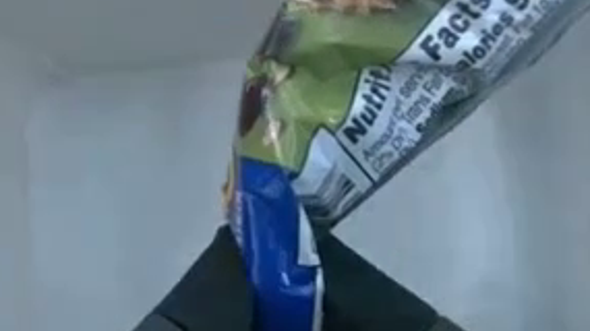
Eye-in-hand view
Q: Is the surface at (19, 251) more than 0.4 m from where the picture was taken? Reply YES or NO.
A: NO
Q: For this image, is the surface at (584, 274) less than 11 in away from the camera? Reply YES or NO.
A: YES
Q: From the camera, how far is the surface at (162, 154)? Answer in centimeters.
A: I'd say 23.2 cm.
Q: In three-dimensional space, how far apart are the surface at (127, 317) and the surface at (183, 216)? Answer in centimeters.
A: Approximately 4.0 cm.
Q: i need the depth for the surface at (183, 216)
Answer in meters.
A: The camera is 0.229 m from the surface at (183, 216).
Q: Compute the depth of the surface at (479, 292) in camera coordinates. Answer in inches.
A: Maybe 8.6 in.
